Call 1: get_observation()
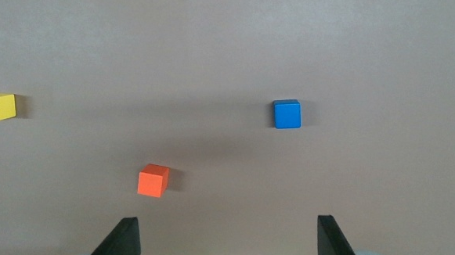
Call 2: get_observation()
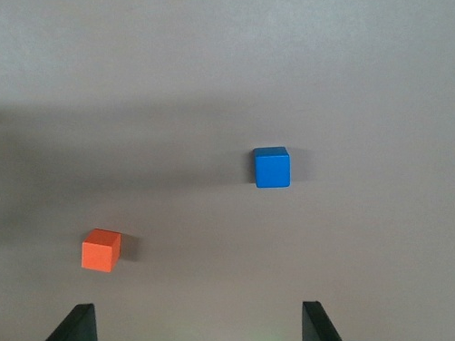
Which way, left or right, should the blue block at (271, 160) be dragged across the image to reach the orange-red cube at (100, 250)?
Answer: left
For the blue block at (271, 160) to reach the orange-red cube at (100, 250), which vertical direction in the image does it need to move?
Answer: down
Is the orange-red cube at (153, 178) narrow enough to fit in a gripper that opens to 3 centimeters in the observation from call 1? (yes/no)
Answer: No
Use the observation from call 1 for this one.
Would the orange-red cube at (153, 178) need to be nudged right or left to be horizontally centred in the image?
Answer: right
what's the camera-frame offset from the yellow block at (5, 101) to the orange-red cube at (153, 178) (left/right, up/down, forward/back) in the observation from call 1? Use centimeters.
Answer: right 31.8, then down 15.9, then back 0.9
